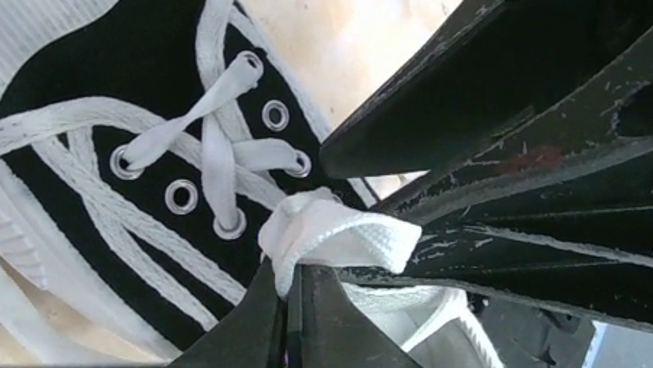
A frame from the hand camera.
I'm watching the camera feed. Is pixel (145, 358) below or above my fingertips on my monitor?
below
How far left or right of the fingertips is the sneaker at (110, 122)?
left: 4.6 centimeters
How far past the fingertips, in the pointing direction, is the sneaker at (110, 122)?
around 2.9 centimeters
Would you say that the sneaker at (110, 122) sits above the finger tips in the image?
yes
